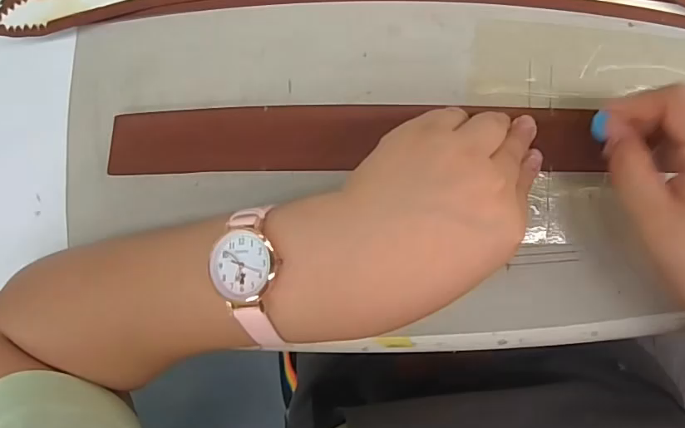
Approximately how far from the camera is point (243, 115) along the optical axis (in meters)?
0.288

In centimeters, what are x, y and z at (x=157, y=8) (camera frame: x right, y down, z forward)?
(-12.0, -12.2, 28.5)

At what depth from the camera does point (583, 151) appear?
0.272m

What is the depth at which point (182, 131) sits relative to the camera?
28.9 cm

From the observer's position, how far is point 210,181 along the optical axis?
29.0 cm

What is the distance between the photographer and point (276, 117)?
285 mm

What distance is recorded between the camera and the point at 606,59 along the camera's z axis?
10.52 inches

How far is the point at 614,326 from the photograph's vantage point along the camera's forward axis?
27.3 centimetres

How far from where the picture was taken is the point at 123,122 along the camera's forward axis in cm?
29.2

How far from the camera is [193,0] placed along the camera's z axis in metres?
0.285
